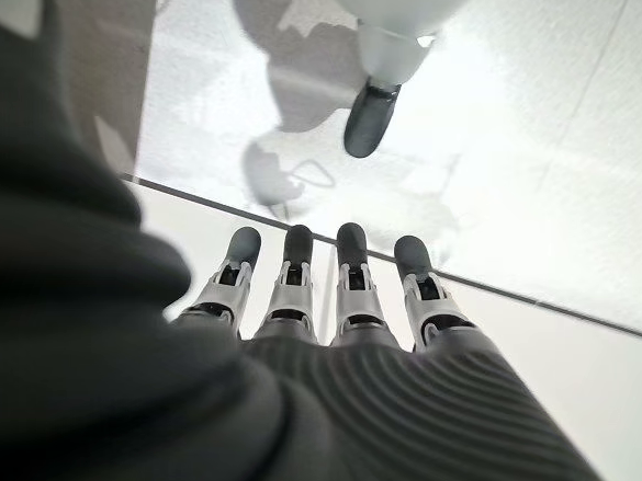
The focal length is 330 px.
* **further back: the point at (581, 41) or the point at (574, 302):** The point at (574, 302).
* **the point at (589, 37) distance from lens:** 51.3 centimeters.
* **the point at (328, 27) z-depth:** 52.4 centimeters.
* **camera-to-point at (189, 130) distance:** 58.4 centimeters.
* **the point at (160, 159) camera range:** 60.0 centimeters.
